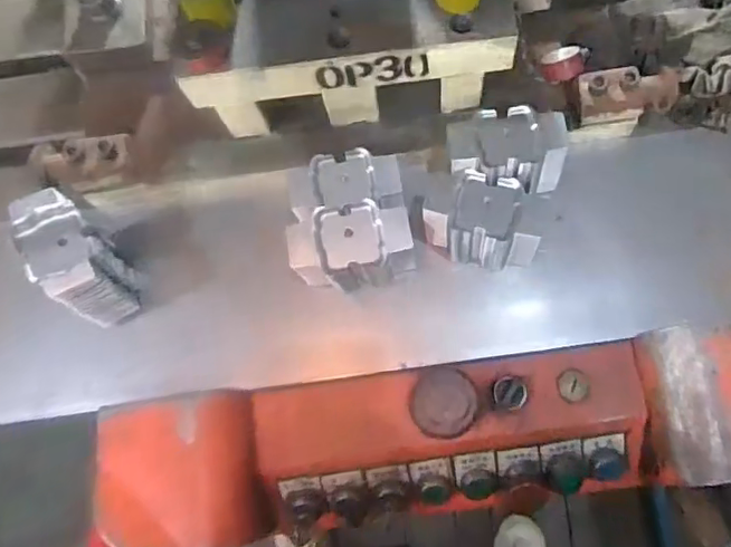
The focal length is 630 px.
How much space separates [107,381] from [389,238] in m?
0.36

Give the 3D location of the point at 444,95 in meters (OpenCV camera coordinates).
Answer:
(0.074, -0.168, 0.578)

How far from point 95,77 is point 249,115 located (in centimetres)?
22.2

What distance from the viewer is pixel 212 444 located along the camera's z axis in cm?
56.3

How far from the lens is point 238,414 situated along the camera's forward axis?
1.885 ft

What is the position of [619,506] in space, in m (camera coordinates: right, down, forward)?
(0.509, 0.465, 1.256)

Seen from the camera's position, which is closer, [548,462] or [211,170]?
[548,462]

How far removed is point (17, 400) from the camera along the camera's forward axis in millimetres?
641

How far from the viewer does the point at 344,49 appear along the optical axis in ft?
1.70

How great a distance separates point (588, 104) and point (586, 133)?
61mm

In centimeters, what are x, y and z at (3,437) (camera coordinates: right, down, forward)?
(-97.6, 44.0, 181.0)

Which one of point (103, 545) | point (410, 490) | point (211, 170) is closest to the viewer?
point (103, 545)

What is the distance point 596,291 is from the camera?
1.993 feet

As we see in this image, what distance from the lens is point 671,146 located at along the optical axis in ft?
1.98

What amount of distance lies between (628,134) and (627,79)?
0.07m

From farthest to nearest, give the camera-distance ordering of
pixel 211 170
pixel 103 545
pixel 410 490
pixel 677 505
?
1. pixel 677 505
2. pixel 211 170
3. pixel 410 490
4. pixel 103 545

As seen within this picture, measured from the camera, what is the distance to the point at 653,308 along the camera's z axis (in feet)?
1.89

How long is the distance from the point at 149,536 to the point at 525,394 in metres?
0.33

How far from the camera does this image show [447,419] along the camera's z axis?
53.8 cm

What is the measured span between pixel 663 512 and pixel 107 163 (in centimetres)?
114.2

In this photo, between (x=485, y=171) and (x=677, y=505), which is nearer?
(x=485, y=171)

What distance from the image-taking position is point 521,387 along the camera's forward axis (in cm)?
55.9

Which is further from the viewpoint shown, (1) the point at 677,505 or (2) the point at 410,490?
(1) the point at 677,505
